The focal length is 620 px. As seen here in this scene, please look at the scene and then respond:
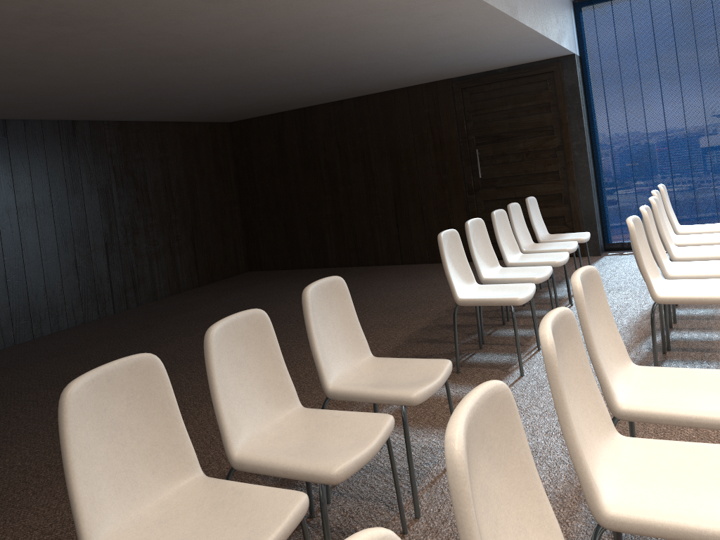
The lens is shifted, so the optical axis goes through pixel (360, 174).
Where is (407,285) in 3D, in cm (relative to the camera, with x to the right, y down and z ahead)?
(55, 128, 713)

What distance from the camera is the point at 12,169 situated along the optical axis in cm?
684

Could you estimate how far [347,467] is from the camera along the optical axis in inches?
75.6

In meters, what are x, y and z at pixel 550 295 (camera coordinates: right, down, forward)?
(1.47, 0.93, 4.76)

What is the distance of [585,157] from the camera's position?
744cm

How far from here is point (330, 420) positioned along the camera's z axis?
2.29 meters

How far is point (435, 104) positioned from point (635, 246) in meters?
5.03

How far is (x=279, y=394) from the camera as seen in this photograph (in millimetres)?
2395

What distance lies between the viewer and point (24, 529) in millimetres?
2705

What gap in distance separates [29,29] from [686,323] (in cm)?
477

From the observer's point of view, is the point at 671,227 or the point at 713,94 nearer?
the point at 671,227

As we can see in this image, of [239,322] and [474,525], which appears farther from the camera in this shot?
[239,322]

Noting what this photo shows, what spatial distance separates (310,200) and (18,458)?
6.13 metres

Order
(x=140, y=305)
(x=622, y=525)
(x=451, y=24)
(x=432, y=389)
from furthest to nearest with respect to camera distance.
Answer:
(x=140, y=305)
(x=451, y=24)
(x=432, y=389)
(x=622, y=525)

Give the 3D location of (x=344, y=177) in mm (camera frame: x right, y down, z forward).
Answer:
(-233, 40, 9075)

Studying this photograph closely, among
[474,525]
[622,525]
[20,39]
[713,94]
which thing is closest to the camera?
[474,525]

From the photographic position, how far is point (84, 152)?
7.65 metres

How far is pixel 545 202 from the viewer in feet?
25.4

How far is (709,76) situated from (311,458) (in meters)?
6.73

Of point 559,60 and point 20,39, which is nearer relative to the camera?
point 20,39

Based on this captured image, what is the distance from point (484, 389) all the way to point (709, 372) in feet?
4.82

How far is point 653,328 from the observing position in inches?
135

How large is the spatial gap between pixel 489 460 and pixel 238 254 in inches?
353
